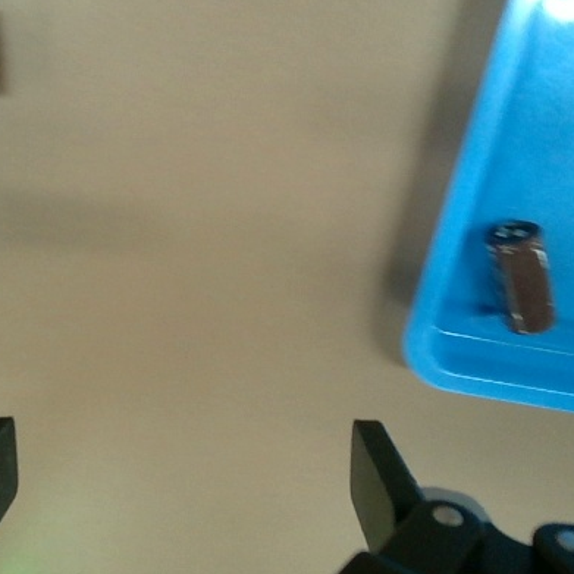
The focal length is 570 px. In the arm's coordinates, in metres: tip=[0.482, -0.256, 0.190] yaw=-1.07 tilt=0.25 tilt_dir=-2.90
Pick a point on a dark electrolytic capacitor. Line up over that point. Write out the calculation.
Dark electrolytic capacitor: at (516, 244)
Going straight down, the gripper lands at: (222, 230)
Error right in the picture: about 0.162 m
Error up in the picture: about 0.005 m, ignoring height (the point only appears below the landing spot because of the viewpoint)
Picture right, in the arm's axes = (cos(yaw), sin(yaw)) = (cos(-1.07), sin(-1.07)) = (0.480, -0.877)
Picture up, in the arm's axes = (-sin(yaw), cos(yaw)) = (0.877, 0.480)
Move = error right * picture right + error up * picture up = 0.162 * (0.480, -0.877) + 0.005 * (0.877, 0.480) = (0.082, -0.140) m
Goal = tip + move = (0.482, -0.256) + (0.082, -0.140) = (0.564, -0.396) m
Distance to move = sqrt(0.082^2 + (-0.140)^2) = 0.162 m
Lined up before moving (within 0.02 m)? 0.162 >= 0.02, so no
